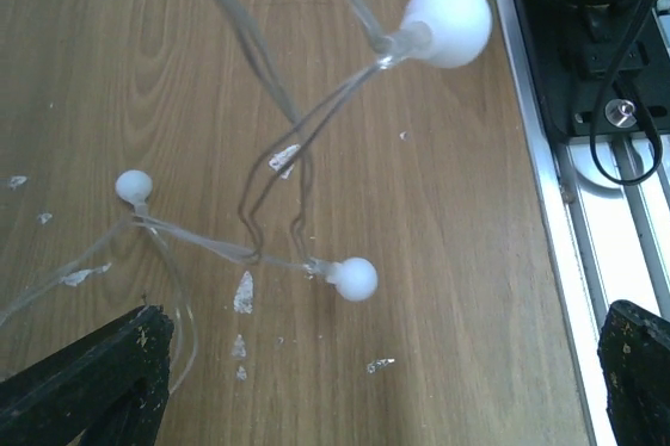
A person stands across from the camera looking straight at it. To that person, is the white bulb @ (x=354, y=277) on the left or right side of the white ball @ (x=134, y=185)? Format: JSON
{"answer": "left"}
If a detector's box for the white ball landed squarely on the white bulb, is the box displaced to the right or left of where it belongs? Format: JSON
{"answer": "right"}
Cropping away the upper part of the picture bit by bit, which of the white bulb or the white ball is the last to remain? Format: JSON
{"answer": "the white bulb"}
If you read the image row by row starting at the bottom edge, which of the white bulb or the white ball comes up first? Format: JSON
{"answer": "the white bulb"}
